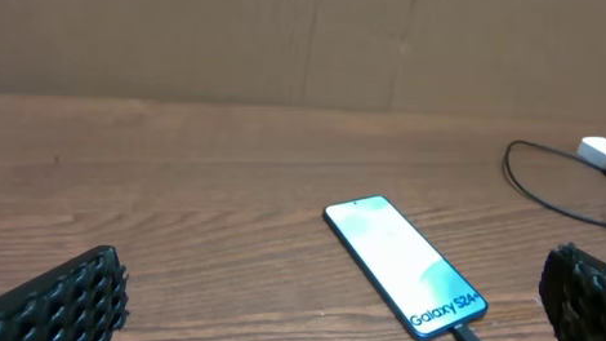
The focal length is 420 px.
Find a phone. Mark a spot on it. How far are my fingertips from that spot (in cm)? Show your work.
Where the fingertips would meet: pixel (321, 270), depth ~ 9.5 cm
Phone: pixel (435, 301), depth ~ 33.2 cm
Ahead = object depth - fingertip depth = 33.2 - 9.5 = 23.7 cm
Right of the fingertips ~ 8.8 cm
Down from the fingertips ~ 10.9 cm
Total distance = sqrt(ahead**2 + right**2 + down**2) = sqrt(23.7**2 + 8.8**2 + 10.9**2) = 27.5 cm
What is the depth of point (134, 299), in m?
0.302
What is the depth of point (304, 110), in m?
0.646
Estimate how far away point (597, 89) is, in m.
0.788
